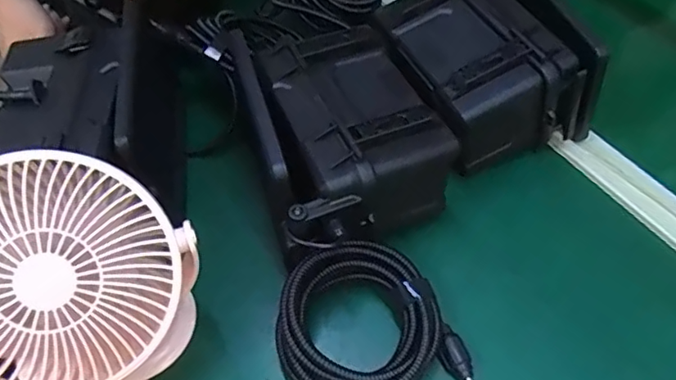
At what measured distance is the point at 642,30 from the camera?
828mm

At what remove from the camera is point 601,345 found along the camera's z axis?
40.9 centimetres

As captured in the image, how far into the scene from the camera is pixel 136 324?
0.348 meters

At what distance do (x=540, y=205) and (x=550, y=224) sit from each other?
20mm

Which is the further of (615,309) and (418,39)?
(418,39)

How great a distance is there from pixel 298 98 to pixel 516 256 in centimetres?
21.6

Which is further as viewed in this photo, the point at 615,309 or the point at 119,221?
the point at 615,309

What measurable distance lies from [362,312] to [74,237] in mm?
214

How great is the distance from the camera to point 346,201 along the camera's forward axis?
1.264ft

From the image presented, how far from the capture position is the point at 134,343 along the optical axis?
13.73 inches

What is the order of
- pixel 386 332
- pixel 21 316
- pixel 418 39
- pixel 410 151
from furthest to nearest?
pixel 418 39
pixel 386 332
pixel 410 151
pixel 21 316

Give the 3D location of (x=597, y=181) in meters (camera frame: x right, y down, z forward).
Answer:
(0.230, -0.008, 0.494)

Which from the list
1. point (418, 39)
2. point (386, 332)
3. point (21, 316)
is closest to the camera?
point (21, 316)

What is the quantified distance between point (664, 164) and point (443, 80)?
2.344 ft

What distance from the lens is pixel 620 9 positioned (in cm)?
85.4

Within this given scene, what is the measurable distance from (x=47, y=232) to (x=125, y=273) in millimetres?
50

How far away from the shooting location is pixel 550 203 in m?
0.482

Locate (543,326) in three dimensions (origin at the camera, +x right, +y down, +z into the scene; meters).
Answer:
(0.154, 0.102, 0.419)

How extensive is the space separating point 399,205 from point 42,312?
24.8 cm

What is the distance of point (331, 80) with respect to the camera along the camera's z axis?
0.438 meters

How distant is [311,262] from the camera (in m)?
0.397

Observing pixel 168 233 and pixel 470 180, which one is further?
pixel 470 180

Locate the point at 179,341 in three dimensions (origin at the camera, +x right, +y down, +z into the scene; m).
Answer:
(-0.118, 0.113, 0.415)
